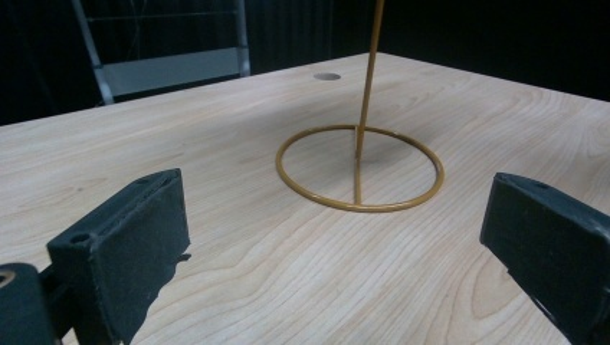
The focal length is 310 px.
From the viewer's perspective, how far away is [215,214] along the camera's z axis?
24.0cm

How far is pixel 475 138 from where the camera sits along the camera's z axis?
0.361 meters

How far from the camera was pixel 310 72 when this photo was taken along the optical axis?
0.588m

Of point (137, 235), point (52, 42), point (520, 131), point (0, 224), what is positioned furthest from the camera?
point (52, 42)

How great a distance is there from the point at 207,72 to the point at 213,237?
1.771 m

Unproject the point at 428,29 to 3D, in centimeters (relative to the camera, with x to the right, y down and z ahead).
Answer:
(61.1, -71.6, 154.8)

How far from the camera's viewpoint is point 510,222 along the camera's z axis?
0.080m

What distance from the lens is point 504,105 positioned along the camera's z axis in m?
0.460

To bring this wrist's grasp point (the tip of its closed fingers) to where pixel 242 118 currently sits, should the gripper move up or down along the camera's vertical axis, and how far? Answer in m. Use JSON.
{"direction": "up", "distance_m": 0.077}

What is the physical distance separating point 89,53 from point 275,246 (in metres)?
1.586

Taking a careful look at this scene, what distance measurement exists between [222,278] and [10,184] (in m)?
0.226

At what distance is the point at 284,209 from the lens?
0.246 meters

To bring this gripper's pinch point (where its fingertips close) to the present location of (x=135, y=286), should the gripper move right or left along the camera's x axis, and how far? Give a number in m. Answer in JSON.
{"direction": "left", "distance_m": 0.045}

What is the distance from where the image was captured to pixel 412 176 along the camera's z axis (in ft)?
0.950

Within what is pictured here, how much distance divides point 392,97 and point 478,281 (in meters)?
0.343

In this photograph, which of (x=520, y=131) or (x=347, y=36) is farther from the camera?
(x=347, y=36)

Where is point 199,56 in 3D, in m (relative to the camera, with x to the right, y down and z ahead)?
(-0.588, -0.645, 1.725)

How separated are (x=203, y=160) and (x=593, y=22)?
52.96 inches

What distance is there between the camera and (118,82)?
4.988 feet

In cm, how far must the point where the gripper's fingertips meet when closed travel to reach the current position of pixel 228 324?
10.3

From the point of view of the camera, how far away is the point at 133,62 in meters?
1.528

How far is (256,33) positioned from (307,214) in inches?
94.11

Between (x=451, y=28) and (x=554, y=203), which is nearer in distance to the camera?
(x=554, y=203)

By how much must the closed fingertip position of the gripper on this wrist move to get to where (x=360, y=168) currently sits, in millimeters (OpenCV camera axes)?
(43, -11, 185)

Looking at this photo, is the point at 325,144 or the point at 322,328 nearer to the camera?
the point at 322,328

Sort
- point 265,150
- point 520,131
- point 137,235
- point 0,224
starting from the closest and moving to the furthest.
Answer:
1. point 137,235
2. point 0,224
3. point 265,150
4. point 520,131

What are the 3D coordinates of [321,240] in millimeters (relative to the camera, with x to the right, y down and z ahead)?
(11, 47, 219)
